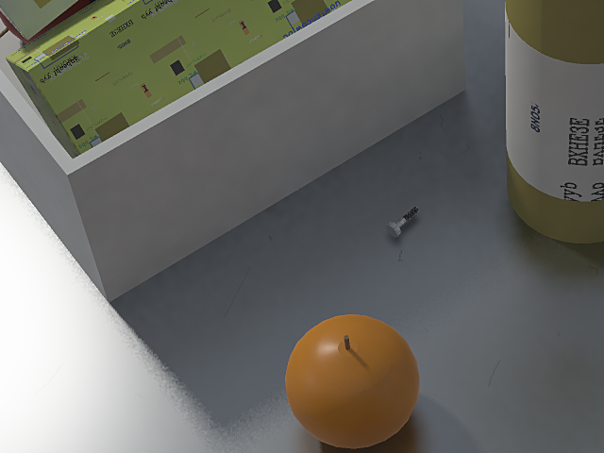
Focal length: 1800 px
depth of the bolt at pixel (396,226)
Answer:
1.050 metres
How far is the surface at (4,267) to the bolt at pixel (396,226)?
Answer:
0.234 metres
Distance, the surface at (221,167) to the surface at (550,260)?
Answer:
0.196 metres
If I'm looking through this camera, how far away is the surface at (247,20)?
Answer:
1.034 metres
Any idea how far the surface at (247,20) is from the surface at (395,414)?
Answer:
0.250 metres
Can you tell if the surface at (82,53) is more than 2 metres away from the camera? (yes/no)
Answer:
No
